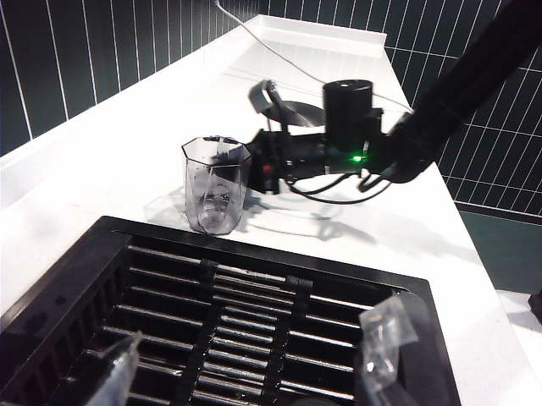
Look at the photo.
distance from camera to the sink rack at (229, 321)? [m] 0.442 m
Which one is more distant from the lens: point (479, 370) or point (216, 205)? point (216, 205)
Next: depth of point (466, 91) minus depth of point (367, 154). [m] -0.084 m
